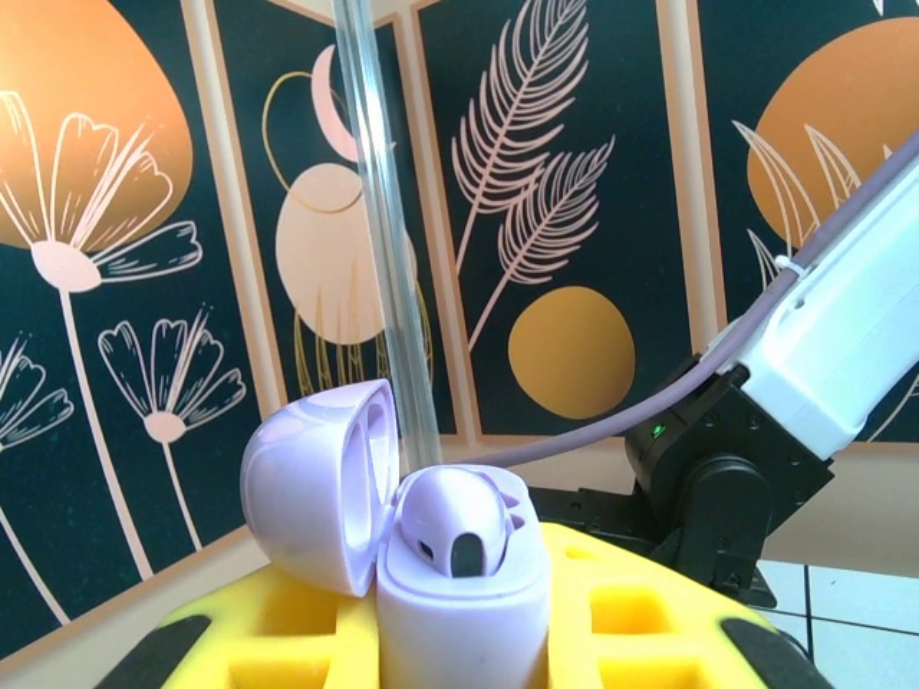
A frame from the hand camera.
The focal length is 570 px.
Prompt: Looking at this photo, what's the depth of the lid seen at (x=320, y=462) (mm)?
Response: approx. 63 millimeters

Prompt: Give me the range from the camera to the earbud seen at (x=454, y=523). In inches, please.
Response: approx. 2.5 inches

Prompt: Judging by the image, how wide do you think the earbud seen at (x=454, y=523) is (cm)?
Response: approx. 1.3 centimeters

